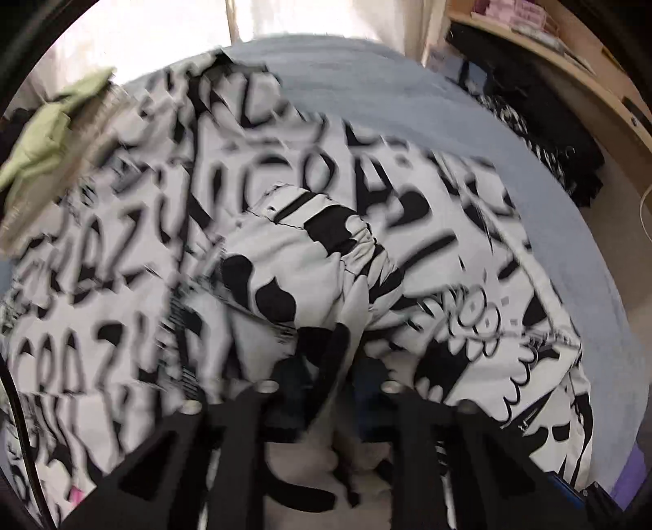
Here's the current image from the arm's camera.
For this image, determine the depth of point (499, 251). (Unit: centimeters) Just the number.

17.5

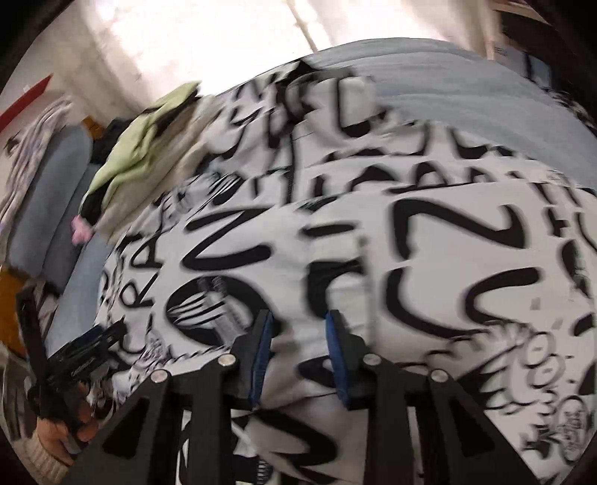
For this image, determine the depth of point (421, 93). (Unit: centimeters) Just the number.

24.3

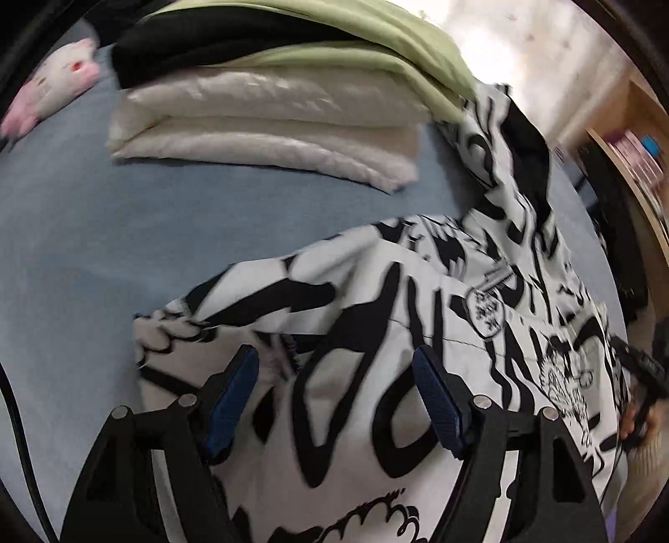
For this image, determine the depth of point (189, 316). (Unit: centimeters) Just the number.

11.4

